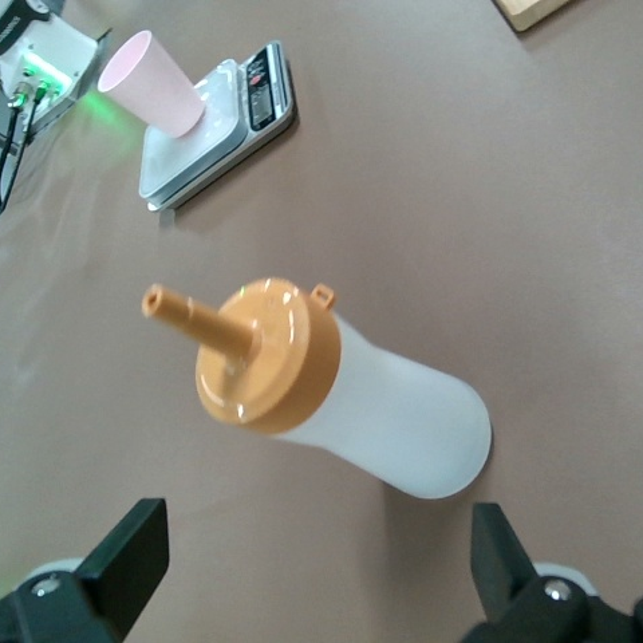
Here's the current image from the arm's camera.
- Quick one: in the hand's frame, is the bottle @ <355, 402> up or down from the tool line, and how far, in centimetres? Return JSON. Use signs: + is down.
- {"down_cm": -2.8}
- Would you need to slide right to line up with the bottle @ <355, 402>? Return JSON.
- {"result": true}
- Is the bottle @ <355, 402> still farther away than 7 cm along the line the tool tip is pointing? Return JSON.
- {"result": false}
